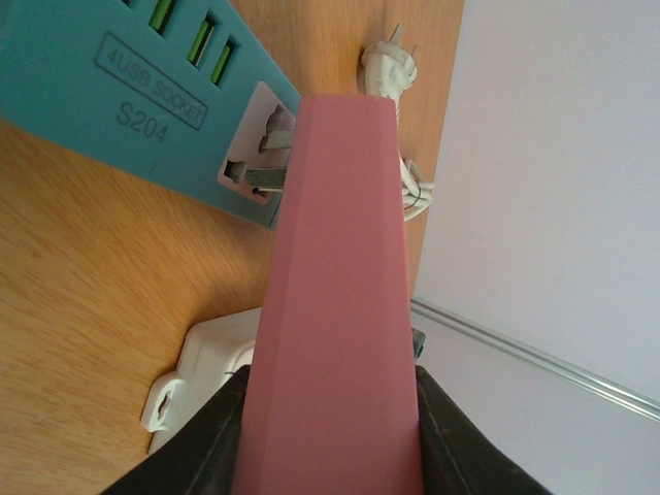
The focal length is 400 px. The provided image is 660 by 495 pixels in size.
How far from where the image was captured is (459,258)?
2.487 feet

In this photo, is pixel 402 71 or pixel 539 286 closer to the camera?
pixel 402 71

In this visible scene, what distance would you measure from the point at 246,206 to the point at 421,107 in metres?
0.314

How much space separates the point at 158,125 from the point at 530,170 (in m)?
0.531

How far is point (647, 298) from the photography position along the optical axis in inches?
23.40

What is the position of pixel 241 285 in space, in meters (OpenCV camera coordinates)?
(-0.046, 0.022, 0.218)

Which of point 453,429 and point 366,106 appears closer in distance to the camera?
point 453,429

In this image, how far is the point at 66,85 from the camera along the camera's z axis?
2.92 inches

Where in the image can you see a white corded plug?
[391,67]

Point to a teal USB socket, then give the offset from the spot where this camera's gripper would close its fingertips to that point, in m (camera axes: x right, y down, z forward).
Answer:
(156, 98), offset (-0.040, -0.067, -0.003)

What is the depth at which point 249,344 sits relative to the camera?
0.184m

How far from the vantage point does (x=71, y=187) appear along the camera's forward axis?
0.112 metres

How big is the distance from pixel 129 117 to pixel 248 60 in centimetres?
4.1

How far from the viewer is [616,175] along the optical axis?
0.468 m

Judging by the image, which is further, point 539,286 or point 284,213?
point 539,286

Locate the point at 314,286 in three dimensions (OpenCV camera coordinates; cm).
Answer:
(-0.3, 0.9, 8.4)

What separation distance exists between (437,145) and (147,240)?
1.581 feet

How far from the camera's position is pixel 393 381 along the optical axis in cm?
7.3

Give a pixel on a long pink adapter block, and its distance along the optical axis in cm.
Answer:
(335, 299), 8.2 cm

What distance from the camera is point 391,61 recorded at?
230 millimetres
